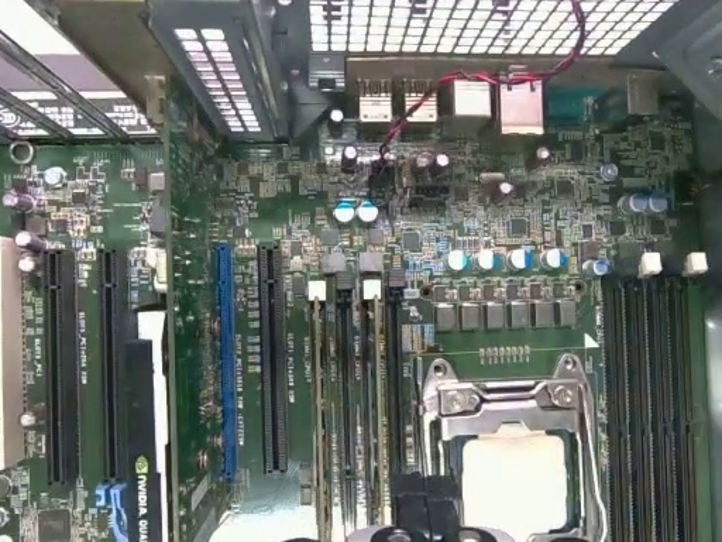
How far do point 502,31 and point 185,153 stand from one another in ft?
0.359

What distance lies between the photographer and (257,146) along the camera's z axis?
9.13 inches

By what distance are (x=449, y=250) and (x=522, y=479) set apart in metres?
0.098

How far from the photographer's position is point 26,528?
8.61 inches

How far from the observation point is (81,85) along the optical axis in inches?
6.81

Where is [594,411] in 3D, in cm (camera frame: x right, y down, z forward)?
(10.0, 6.0, 23.3)

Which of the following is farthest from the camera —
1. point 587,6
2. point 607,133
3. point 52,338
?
point 607,133

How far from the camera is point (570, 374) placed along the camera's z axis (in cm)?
23.2

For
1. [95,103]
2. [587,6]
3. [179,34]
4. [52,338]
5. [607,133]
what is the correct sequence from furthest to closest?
1. [607,133]
2. [52,338]
3. [95,103]
4. [587,6]
5. [179,34]

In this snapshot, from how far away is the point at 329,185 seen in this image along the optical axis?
0.232 meters

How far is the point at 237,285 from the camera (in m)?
0.228

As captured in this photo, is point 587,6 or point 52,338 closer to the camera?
point 587,6

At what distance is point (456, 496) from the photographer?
0.464ft

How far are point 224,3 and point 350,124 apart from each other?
10.9 cm

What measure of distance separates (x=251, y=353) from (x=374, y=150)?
3.82 inches

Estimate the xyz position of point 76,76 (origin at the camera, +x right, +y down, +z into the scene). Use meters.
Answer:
(-0.083, -0.057, 0.167)

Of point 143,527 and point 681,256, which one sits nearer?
point 143,527

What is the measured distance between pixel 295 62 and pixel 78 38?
79 mm

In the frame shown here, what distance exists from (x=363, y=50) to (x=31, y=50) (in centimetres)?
10.0

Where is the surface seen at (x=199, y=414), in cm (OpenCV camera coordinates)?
(-5.1, 4.6, 18.0)

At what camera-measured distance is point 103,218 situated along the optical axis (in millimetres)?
227

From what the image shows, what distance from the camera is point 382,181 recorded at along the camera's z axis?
9.15 inches

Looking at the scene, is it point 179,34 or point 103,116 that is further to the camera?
point 103,116
